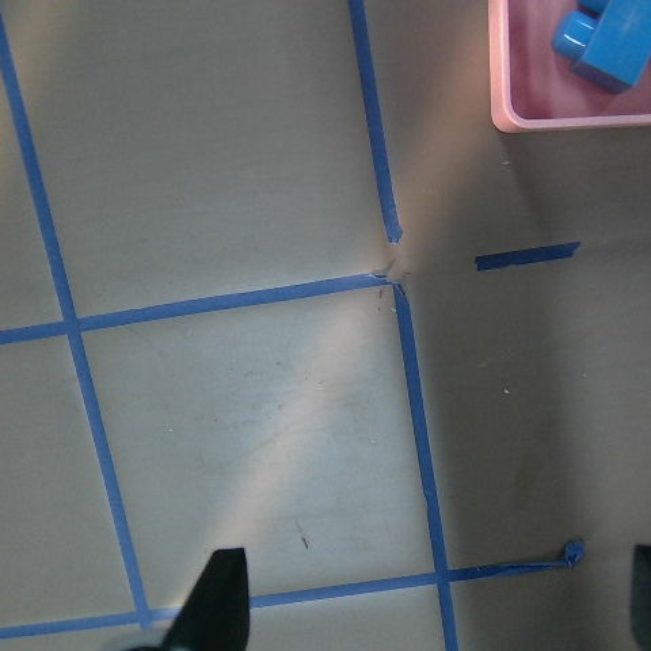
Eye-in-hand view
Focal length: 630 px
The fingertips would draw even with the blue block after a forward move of 25 centimetres.
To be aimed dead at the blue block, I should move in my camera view up.
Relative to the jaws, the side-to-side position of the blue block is 12 centimetres right.
